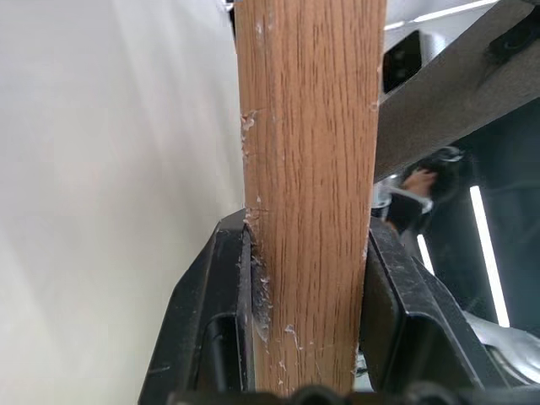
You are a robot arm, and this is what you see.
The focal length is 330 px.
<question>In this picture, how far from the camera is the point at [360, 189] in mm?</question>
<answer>67</answer>
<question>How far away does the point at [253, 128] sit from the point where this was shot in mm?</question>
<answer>69</answer>
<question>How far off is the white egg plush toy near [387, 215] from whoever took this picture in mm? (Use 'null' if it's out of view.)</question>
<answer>null</answer>
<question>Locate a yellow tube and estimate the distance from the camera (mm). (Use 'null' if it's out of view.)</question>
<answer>null</answer>
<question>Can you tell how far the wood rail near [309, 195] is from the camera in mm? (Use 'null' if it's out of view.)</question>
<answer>67</answer>
